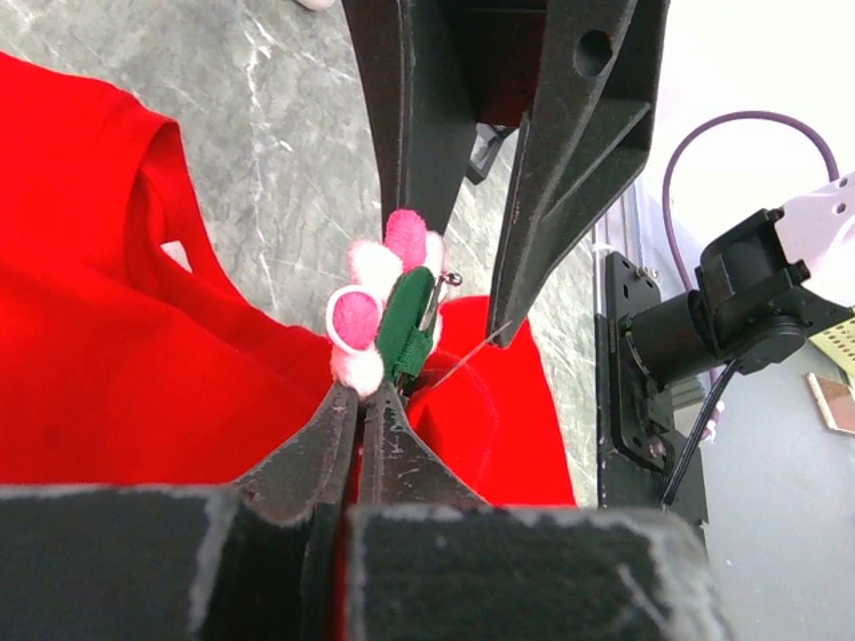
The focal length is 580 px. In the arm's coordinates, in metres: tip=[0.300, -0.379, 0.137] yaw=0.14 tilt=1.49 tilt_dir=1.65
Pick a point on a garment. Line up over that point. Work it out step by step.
Garment: at (46, 359)
Going straight down, the gripper lands at: (215, 498)
Gap right in the picture ≈ -0.075 m
Gap up in the picture ≈ 0.037 m
Picture right, in the arm's axes = (cos(yaw), sin(yaw)) = (cos(0.14), sin(0.14)) = (0.990, 0.140)
Picture up, in the arm's axes = (-sin(yaw), cos(yaw)) = (-0.140, 0.990)
Move = gap right × picture right + gap up × picture up = -0.075 × (0.990, 0.140) + 0.037 × (-0.140, 0.990) = (-0.079, 0.026) m
New position = tip + move = (0.300, -0.379) + (-0.079, 0.026) = (0.221, -0.353) m
Distance to move = √((-0.079)² + 0.026²) = 0.083 m
Lined up before moving (within 0.02 m)? 0.083 ≥ 0.02, so no
